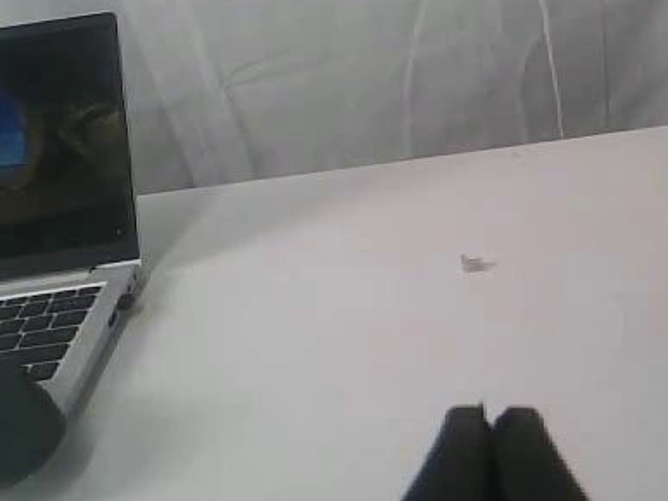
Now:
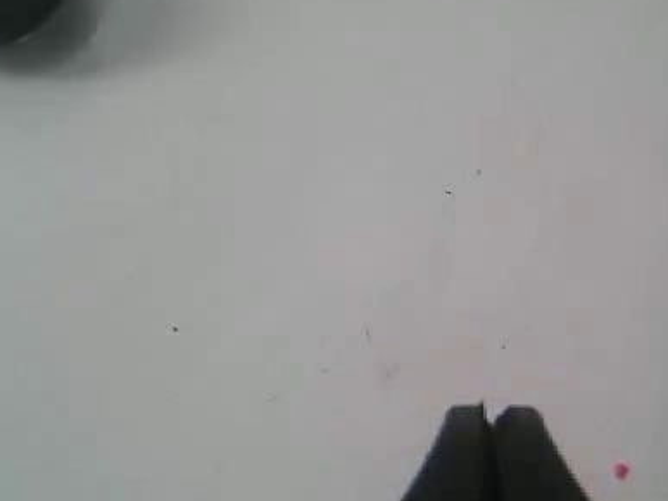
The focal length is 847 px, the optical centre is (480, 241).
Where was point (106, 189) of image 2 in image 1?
out of view
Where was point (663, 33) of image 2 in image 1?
[579, 412]
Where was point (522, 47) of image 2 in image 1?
hidden
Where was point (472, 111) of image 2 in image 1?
out of view
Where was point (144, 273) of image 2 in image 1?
out of view
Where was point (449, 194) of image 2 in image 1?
out of view
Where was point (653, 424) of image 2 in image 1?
out of view
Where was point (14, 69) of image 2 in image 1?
out of view
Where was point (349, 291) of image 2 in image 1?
out of view
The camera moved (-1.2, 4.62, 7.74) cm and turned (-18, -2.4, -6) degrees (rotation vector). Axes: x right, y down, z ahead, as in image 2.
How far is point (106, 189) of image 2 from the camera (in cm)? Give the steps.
Same point in image 1: out of view, so can't triangulate
Depth by eye ≈ 33.5 cm
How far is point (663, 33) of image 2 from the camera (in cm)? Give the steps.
Same point in image 1: (579, 412)
Lens distortion: small
Corrected for the turn = (579, 412) rotated by (18, 2.4, 6) degrees = (609, 155)
Disparity in y = 155 - 33 = 122 px
Pixels from centre = 155 - 241 = -86 px
Depth = (focal length × move down - pixels from centre × move ahead) / disparity = (847 × 4.62 - (-86) × 7.74) / 122 = (3913.14 - (-665.64)) / 122 = 4578.78 / 122 = 37.5 cm
